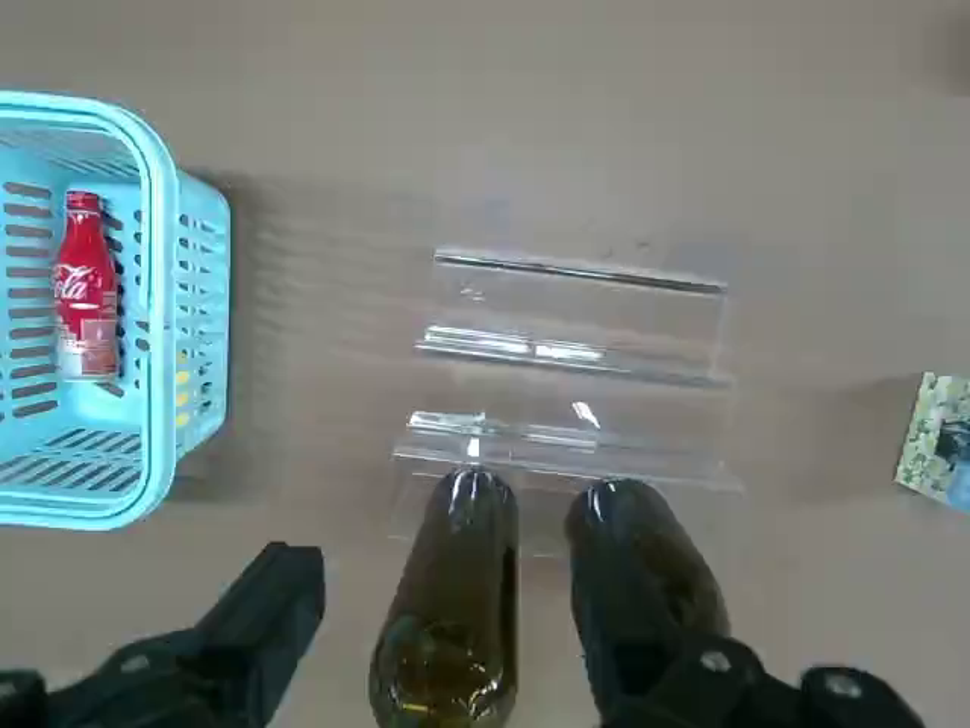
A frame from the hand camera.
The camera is 60 cm above the table.
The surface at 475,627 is 35 cm above the table.
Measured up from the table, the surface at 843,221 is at 0 cm.
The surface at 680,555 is 27 cm above the table.
